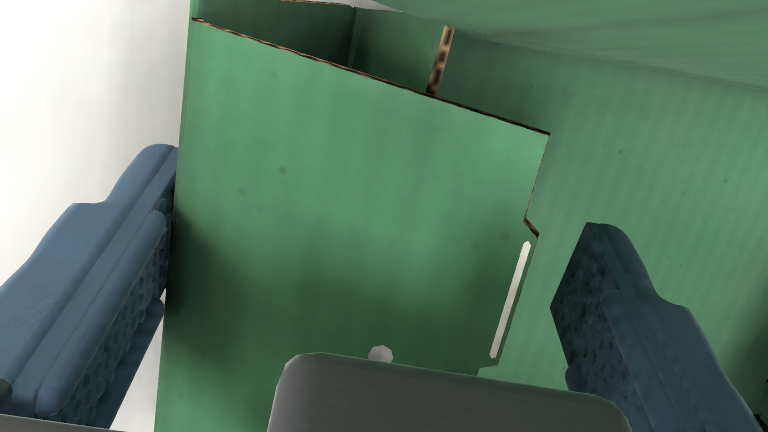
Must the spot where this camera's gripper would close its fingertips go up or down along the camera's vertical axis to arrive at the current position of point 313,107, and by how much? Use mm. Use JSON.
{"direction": "up", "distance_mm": 23}

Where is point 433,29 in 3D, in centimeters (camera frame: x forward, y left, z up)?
(12.7, -1.0, 3.7)

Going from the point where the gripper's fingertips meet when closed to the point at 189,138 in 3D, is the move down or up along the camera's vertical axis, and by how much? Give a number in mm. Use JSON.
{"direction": "up", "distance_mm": 19}

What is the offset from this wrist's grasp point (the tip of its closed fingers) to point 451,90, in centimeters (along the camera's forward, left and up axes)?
(3.9, -2.1, 4.3)

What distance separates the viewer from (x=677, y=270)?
25.3 centimetres

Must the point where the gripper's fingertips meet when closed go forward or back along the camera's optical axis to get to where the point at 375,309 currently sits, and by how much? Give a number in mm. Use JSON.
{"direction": "back", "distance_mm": 39}

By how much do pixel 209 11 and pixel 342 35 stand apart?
59mm

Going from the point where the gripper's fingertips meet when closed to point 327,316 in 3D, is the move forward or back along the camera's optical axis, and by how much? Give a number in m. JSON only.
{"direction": "back", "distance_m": 0.035}

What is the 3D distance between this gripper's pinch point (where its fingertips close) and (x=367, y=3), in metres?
0.070

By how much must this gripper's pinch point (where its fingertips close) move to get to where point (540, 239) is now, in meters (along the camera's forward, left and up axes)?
(0.071, -0.057, -0.004)

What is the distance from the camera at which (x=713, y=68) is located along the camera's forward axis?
0.119 metres

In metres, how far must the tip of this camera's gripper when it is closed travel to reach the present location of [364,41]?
0.054

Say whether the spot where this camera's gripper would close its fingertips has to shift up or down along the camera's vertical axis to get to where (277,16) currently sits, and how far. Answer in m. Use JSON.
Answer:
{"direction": "up", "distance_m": 0.049}

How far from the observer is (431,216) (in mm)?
110

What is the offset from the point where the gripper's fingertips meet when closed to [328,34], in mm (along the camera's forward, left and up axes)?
(11, 14, 52)

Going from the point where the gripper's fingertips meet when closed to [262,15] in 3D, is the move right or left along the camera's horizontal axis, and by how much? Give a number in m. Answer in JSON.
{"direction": "left", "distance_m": 0.026}

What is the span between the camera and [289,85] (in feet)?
0.368

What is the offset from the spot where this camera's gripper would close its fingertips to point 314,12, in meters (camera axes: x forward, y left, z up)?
(0.001, 0.017, 0.055)
